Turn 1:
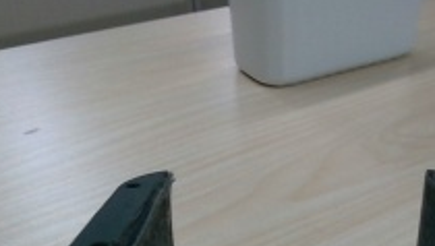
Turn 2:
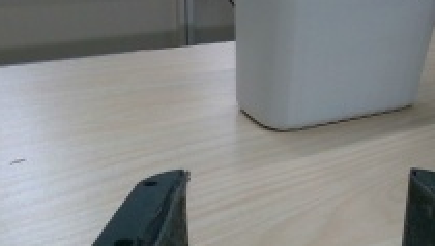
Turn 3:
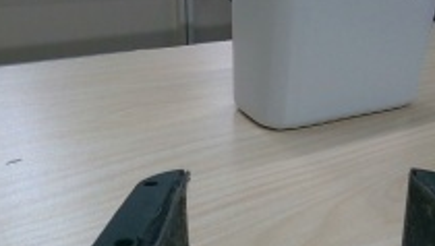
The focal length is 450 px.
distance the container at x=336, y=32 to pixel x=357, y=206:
12 cm.
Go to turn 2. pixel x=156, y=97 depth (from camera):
37 cm.
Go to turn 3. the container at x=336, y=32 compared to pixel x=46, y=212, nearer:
Pixel x=46, y=212.
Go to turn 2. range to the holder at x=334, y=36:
29 cm.
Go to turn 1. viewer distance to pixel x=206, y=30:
42 cm.
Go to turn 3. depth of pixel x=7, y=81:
40 cm.
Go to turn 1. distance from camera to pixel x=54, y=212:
20 cm.
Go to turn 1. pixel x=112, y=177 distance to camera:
22 cm.
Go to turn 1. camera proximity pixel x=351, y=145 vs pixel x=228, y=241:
Pixel x=228, y=241.
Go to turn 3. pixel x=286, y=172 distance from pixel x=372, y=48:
11 cm.
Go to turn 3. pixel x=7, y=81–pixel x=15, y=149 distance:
14 cm.
